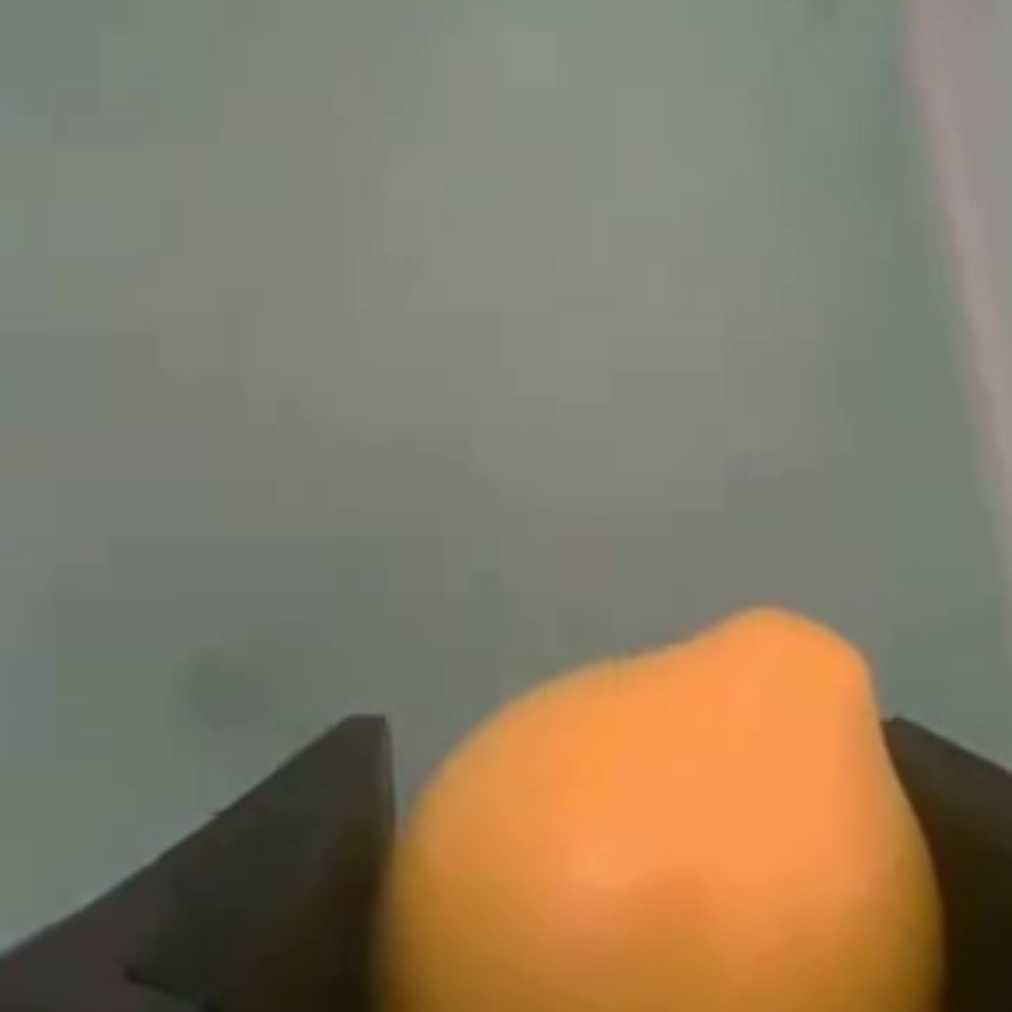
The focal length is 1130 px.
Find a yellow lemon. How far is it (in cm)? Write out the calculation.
Location: (660, 943)
Opposite edges: (379, 922), (936, 922)
Size in the image = 936 − 379 = 557 px
Physical size ≈ 4.0 cm
Depth = focal length × physical size / size in the image = 1130 × 4.0 / 557 = 8.1 cm
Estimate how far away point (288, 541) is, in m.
0.122
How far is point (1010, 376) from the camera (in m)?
0.123
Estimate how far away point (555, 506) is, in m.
0.123
